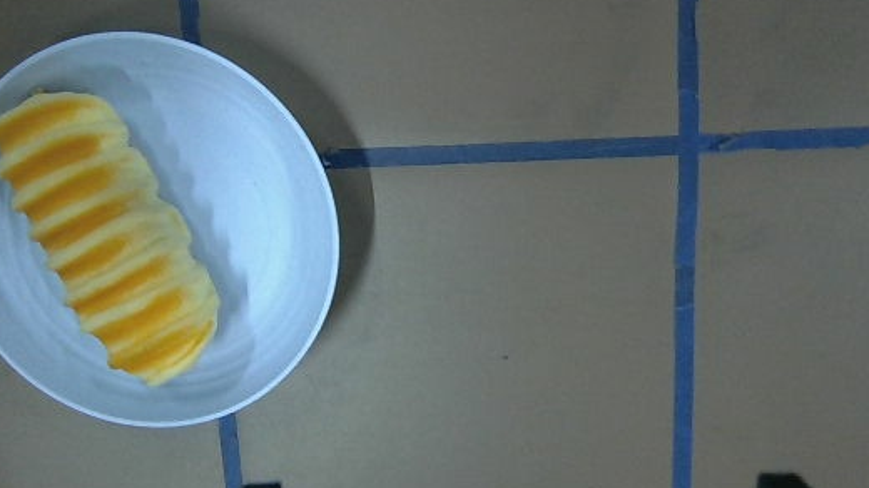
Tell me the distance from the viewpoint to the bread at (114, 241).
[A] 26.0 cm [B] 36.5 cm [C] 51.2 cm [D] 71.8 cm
B
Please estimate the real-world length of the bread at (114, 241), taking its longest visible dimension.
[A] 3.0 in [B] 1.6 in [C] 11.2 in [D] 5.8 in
D
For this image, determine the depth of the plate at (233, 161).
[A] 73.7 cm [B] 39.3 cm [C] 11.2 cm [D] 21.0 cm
B
